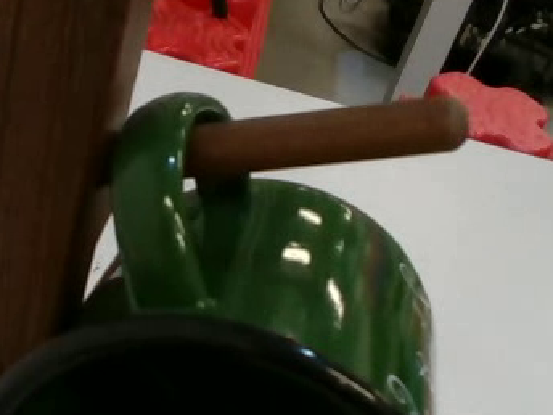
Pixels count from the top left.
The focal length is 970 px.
How much distance separates the camera from point column 69, row 242, in cm? Round it. Digits only.
18
What distance separates point column 547, row 45 from the camera, in cm? Round it. Digits only.
210
Is point column 454, row 269 nearer the camera than point column 351, row 330, or is it the reverse?
point column 351, row 330
Work out how far point column 433, row 237 is from the camera's viewpoint. (in cm) Round it. Digits only.
70
i need the depth for point column 341, row 23
(in cm) Round it. Digits only.
231
Need depth of point column 13, row 246 from the camera. (in cm) Round it. Digits only.
18
